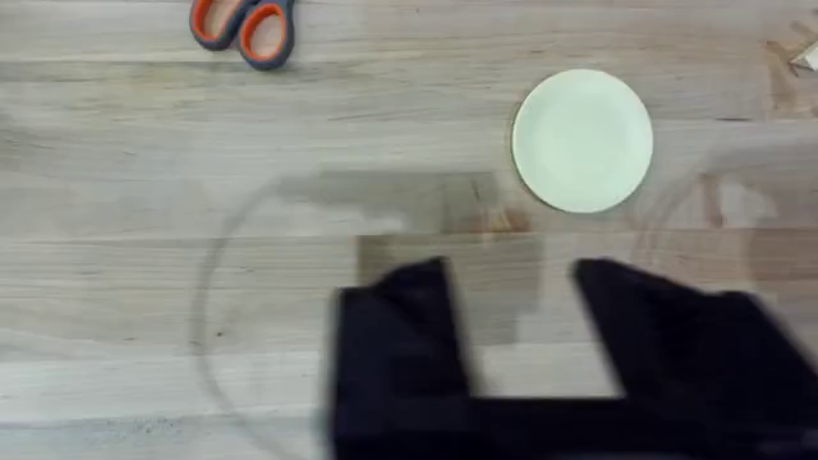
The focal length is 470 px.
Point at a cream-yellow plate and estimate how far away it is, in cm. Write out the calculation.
Location: (583, 129)
Endpoints: (582, 70), (582, 212)
Size in the image = 212 - 70 = 142 px
Actual size ≈ 11.4 cm
Distance = focal length · actual size / size in the image = 470 · 11.4 / 142 = 37.7 cm
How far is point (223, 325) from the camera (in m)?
0.365
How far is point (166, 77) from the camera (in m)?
0.360
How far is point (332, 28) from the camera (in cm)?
36.7
